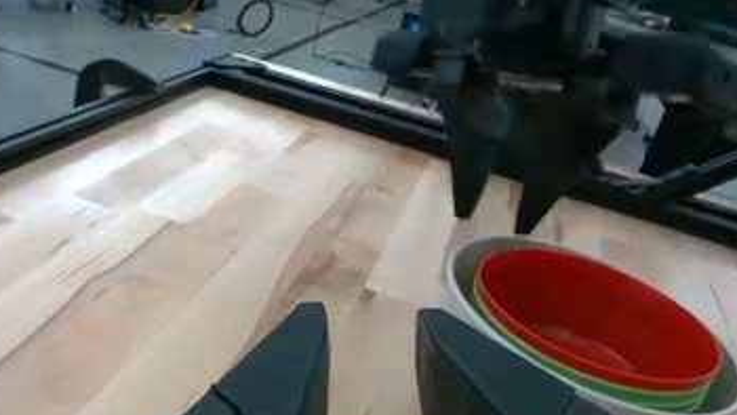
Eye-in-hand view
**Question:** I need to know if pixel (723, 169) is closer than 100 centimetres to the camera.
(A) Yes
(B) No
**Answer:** (A)

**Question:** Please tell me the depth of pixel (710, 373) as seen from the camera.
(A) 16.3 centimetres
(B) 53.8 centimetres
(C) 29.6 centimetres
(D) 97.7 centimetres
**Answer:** (C)

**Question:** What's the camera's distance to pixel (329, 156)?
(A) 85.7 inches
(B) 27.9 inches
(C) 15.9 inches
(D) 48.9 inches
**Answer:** (B)

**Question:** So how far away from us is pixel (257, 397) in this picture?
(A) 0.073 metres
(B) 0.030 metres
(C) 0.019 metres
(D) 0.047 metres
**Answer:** (A)

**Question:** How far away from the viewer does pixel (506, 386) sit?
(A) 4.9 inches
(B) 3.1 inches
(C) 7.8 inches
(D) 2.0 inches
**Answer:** (B)

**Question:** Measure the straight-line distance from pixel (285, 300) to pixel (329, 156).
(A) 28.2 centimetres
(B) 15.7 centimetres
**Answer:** (A)

